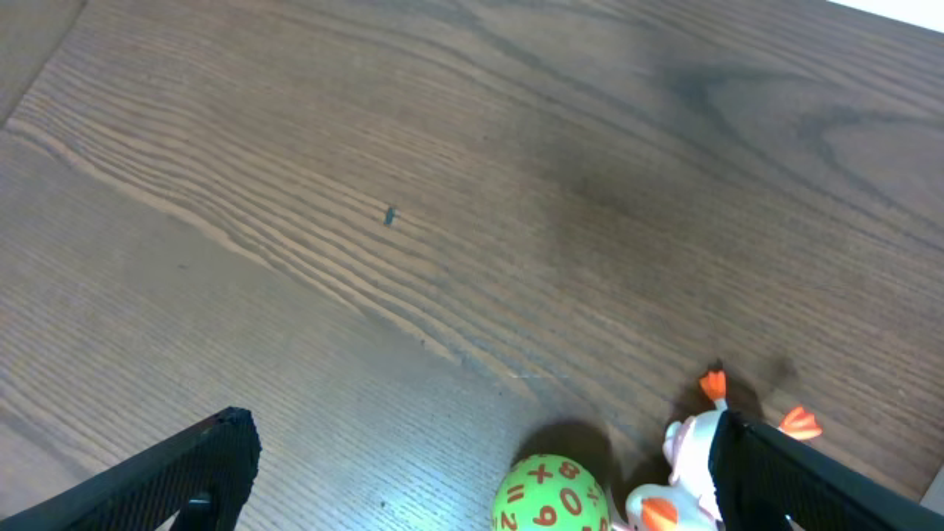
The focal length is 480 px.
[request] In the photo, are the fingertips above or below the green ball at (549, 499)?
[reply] Above.
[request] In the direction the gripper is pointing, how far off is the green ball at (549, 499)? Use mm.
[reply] 101 mm.
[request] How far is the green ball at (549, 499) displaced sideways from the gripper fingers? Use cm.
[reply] Right: 3.9 cm.
